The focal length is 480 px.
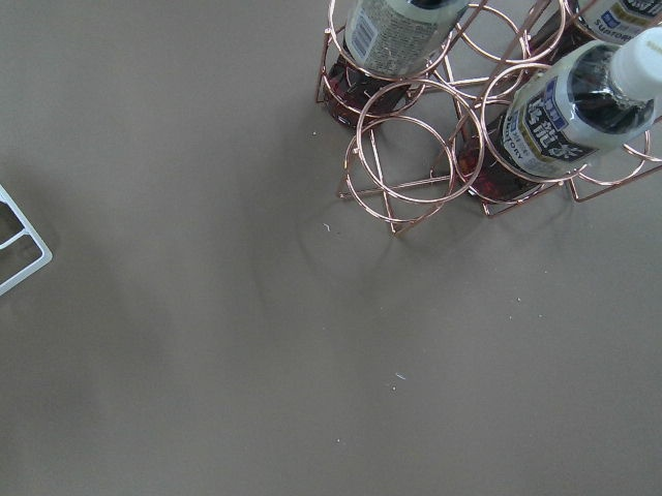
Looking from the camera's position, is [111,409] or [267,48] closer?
[111,409]

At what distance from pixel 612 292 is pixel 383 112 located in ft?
0.87

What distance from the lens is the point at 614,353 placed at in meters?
0.43

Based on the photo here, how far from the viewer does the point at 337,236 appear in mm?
418

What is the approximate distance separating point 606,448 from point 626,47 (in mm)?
336

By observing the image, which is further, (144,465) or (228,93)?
(228,93)

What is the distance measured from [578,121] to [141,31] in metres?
0.37

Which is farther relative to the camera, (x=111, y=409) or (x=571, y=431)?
(x=571, y=431)

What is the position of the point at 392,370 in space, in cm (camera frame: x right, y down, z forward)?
(5.1, 10.1, 40.4)

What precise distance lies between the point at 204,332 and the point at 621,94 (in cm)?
32.7

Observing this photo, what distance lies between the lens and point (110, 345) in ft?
1.26

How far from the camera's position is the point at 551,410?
16.24 inches

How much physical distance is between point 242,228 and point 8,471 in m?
0.26

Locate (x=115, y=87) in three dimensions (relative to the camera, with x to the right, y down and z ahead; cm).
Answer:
(-18.7, -14.2, 41.6)

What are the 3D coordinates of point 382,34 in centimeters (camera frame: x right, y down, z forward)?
(3.0, -12.8, 28.5)

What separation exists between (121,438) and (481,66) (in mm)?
451

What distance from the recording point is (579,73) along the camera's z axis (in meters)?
0.26

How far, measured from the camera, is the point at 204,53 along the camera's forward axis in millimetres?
429

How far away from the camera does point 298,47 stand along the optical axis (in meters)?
0.44

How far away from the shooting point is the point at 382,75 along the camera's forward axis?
32.4 centimetres

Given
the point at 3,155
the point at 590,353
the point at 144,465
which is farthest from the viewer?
the point at 590,353

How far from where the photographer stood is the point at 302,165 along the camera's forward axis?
1.390ft

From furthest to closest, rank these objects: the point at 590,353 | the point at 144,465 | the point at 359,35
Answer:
the point at 590,353
the point at 144,465
the point at 359,35
